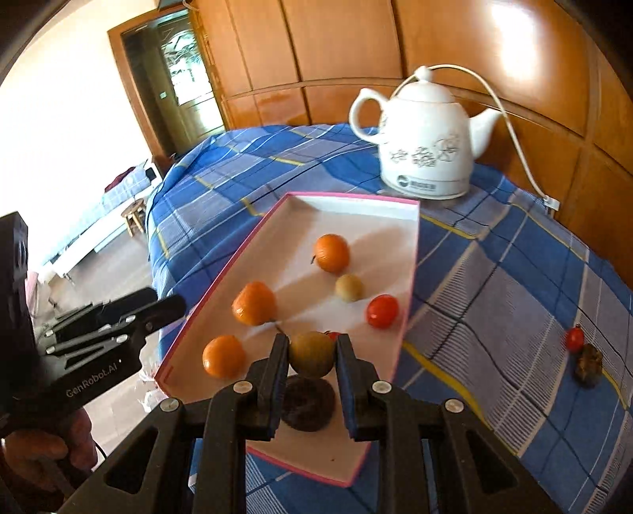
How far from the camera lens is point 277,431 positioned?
0.526 feet

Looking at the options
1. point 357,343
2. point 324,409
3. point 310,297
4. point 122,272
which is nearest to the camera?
point 324,409

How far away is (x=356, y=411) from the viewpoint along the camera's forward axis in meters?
0.070

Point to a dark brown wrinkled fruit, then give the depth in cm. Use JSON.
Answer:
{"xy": [307, 403], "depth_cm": 15.1}

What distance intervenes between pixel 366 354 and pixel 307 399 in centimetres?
6.4

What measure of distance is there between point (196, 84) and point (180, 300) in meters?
4.304

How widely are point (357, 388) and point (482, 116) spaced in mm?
354

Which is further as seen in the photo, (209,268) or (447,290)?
(209,268)

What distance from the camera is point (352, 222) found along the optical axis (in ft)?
1.013

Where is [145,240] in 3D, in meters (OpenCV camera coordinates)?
(-1.262, -0.275, 1.530)

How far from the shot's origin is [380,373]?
0.174 m

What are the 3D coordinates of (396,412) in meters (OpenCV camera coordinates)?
(0.027, 0.043, 0.065)

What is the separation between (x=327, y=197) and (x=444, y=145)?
0.175m

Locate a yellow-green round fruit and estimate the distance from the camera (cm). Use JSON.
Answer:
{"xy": [311, 354], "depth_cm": 10.9}

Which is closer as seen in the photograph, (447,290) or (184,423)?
(184,423)

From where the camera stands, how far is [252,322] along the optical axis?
21.3 centimetres

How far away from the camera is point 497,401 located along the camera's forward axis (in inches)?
5.37

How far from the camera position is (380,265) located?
252 mm

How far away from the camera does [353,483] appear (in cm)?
12.5
